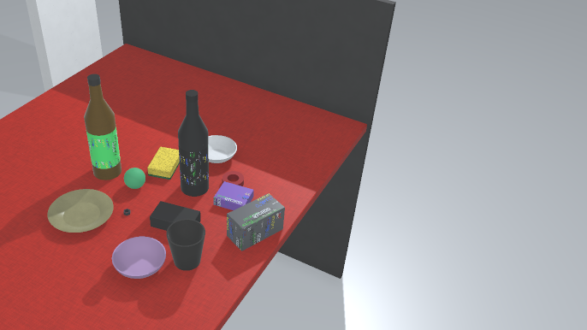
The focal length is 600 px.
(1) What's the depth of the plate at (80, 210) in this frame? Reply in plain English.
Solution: Seen from the camera, the plate at (80, 210) lies at a depth of 1.51 metres.
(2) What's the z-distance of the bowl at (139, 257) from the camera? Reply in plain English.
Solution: Along the camera's viewing axis, the bowl at (139, 257) is 1.40 metres out.
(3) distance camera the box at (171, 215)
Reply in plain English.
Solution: From the viewpoint of this photo, the box at (171, 215) is 1.48 metres away.
